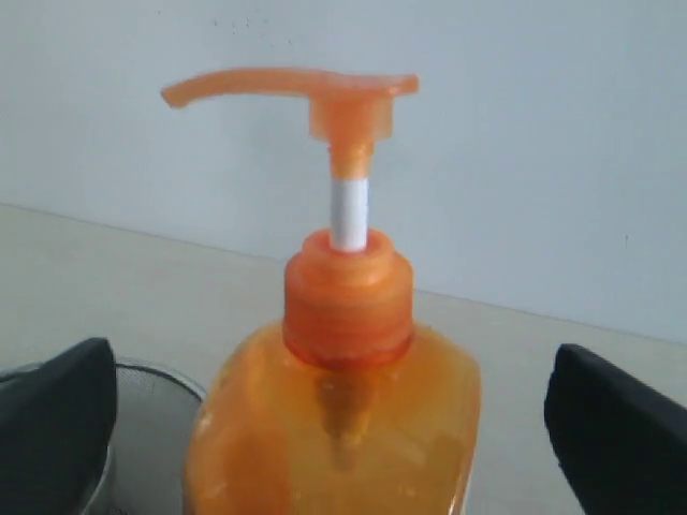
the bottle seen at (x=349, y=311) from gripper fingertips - 17 millimeters
